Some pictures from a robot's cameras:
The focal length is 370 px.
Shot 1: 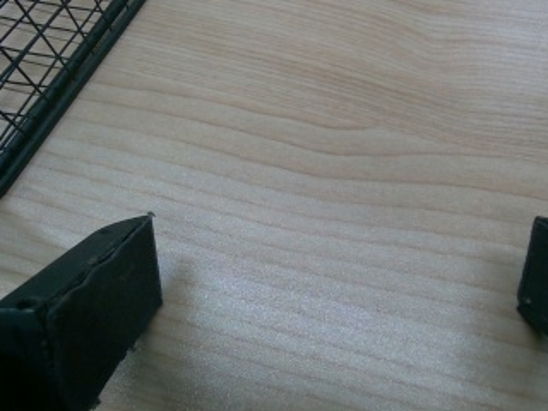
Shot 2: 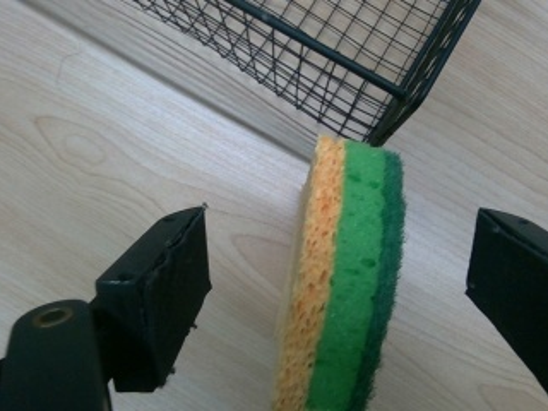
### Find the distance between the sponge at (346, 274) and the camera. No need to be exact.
roughly 10 cm

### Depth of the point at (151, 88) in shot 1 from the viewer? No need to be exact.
roughly 13 cm

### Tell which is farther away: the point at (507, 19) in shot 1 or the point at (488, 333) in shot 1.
the point at (507, 19) in shot 1

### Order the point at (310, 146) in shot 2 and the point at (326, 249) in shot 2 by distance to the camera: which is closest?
the point at (326, 249) in shot 2

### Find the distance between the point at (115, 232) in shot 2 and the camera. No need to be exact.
roughly 20 cm

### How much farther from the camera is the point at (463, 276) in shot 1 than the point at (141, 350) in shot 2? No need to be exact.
2 cm

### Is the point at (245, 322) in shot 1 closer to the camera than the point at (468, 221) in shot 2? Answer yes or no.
yes

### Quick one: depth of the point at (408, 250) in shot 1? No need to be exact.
roughly 10 cm

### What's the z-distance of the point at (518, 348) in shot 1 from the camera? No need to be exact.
roughly 8 cm

